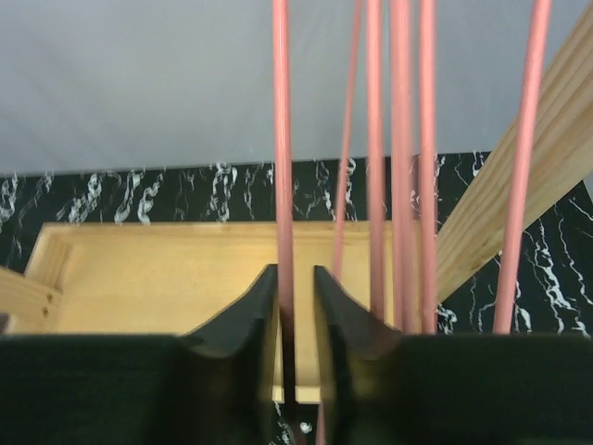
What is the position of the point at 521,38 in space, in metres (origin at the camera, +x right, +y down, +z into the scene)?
(0.260, -0.221, 0.422)

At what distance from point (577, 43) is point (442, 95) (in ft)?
1.282

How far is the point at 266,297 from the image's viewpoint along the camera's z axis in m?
0.105

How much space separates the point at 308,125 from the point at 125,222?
0.344 metres

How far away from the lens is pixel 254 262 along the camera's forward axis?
55.3 cm

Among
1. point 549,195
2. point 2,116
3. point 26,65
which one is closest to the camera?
point 549,195

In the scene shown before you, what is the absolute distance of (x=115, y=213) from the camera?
61.7 centimetres

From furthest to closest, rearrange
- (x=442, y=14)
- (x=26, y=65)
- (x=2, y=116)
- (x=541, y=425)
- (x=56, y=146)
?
(x=56, y=146) → (x=2, y=116) → (x=26, y=65) → (x=442, y=14) → (x=541, y=425)

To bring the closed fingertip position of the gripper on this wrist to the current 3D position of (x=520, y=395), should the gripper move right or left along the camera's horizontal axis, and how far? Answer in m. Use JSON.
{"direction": "right", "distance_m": 0.021}

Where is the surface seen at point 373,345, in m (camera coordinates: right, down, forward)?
(0.014, 0.023, 0.070)

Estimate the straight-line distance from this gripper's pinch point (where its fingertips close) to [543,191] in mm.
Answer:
129

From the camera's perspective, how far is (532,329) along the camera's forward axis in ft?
1.595

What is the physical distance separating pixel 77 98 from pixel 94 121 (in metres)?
0.048

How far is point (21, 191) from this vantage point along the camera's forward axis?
653 millimetres

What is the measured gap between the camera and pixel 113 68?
45.3 cm

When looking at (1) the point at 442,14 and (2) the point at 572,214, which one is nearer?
(1) the point at 442,14

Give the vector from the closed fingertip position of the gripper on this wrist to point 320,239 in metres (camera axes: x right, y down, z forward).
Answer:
(0.032, 0.000, 0.397)

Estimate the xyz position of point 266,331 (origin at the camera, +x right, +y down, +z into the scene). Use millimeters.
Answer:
(-8, 23, 81)

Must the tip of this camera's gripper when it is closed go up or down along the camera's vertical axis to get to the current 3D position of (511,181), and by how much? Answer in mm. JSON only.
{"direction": "up", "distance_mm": 40}

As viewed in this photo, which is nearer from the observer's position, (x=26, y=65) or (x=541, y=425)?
(x=541, y=425)

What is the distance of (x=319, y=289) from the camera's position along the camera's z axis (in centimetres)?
11.5

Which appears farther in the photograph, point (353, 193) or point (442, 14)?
point (353, 193)

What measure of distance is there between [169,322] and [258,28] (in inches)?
15.95

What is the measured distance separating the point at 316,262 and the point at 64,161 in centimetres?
48.4

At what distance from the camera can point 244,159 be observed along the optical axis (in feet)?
2.095

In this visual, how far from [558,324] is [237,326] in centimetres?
55.5

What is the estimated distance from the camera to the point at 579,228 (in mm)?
546
